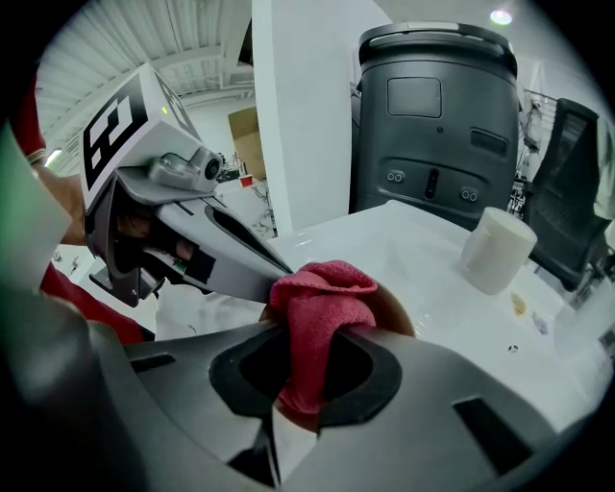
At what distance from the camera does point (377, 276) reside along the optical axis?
18.7cm

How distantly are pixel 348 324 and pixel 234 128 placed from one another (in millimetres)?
1598

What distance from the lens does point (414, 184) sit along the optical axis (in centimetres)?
37.3

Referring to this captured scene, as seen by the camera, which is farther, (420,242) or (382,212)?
(382,212)

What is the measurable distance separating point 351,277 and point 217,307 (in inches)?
6.17

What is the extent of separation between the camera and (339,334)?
2.90 inches

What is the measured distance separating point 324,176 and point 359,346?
46.1cm

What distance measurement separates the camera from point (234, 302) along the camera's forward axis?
0.512 ft

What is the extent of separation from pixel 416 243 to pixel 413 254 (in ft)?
0.10

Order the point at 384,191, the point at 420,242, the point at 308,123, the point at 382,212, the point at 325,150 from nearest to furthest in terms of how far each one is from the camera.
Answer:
the point at 420,242 < the point at 382,212 < the point at 308,123 < the point at 325,150 < the point at 384,191

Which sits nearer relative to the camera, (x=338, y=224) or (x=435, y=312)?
(x=435, y=312)

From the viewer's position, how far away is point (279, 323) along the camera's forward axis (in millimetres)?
87

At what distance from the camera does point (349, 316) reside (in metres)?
0.08

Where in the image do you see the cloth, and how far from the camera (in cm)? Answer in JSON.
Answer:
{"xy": [322, 293], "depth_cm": 9.2}

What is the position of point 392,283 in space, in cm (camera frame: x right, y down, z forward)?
(11.3, 5.2, 17.7)

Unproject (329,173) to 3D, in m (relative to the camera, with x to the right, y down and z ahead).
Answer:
(0.064, -0.232, 0.436)

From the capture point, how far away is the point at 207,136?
2.21 metres

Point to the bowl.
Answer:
[396, 312]

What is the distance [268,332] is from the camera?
7.3 centimetres
